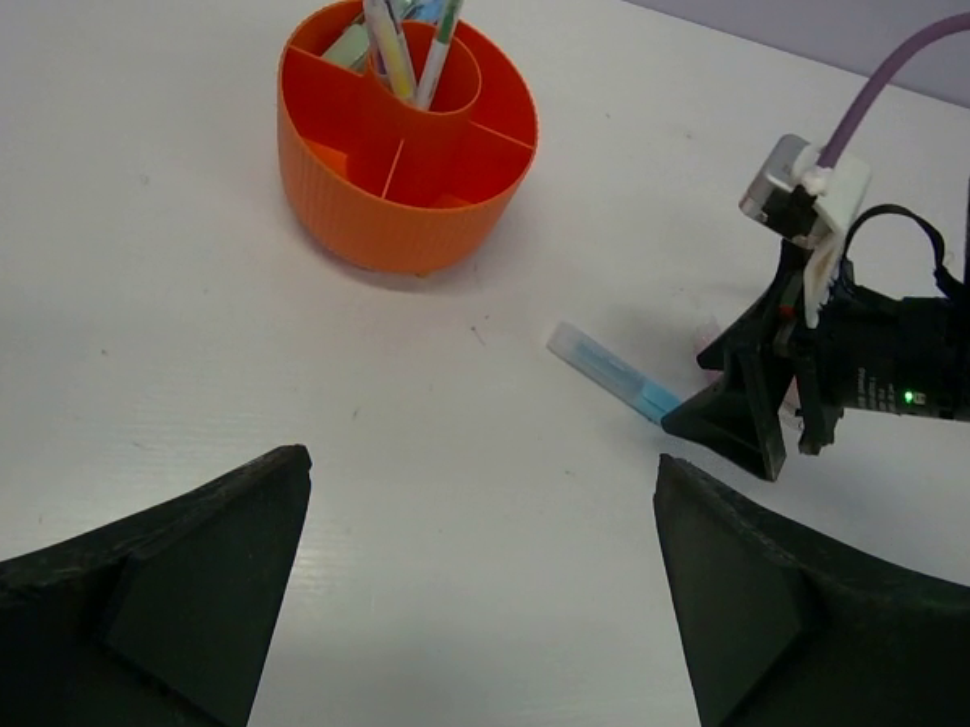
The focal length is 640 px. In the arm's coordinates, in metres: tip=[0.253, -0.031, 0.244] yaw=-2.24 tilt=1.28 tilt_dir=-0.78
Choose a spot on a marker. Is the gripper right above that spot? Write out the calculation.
Marker: at (429, 81)
Spot straight below the gripper: (352, 569)
Offset right in the image ~ 0.006 m
Offset up in the image ~ 0.252 m
Image right, in the arm's axes = (cos(yaw), sin(yaw)) = (cos(-2.24), sin(-2.24)) = (-0.620, -0.784)
Image up, in the arm's axes = (-sin(yaw), cos(yaw)) = (0.784, -0.620)
Move = offset right * image right + offset up * image up = 0.006 * (-0.620, -0.784) + 0.252 * (0.784, -0.620) = (0.194, -0.161) m
Target = tip + move = (0.253, -0.031) + (0.194, -0.161) = (0.447, -0.192) m
Length of the move = sqrt(0.194**2 + (-0.161)**2) = 0.252 m
Lined up (within 0.02 m)? 0.252 >= 0.02, so no
